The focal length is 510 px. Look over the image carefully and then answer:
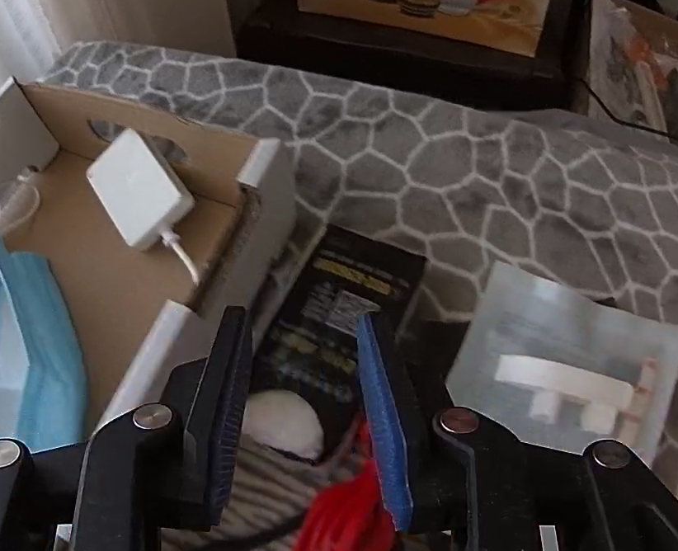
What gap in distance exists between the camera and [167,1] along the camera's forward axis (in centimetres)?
45.2

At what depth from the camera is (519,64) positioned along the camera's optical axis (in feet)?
1.859

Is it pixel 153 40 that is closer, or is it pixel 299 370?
pixel 299 370

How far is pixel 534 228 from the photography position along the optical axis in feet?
0.823

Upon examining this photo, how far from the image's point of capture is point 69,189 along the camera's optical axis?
0.880 ft

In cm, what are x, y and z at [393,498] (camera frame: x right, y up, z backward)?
(0.9, -3.7, -7.7)

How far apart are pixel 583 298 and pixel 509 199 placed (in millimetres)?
74

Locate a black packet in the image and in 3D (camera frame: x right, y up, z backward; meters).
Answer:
[365,278], at (0.011, -0.001, -0.215)

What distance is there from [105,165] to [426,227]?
170 millimetres

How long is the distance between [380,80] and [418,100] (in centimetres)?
36.2

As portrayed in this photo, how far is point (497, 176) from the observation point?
26.5 cm

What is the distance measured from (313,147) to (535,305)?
0.148 meters

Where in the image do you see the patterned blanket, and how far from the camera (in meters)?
[563, 179], 0.264 meters

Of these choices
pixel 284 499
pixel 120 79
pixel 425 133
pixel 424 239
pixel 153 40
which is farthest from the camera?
pixel 153 40

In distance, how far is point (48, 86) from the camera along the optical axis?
0.228 m

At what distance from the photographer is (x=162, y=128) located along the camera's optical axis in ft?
0.727

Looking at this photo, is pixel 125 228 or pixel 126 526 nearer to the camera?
pixel 126 526

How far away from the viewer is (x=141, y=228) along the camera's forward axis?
9.23 inches

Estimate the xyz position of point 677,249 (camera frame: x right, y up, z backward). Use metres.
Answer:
(0.193, 0.006, -0.242)
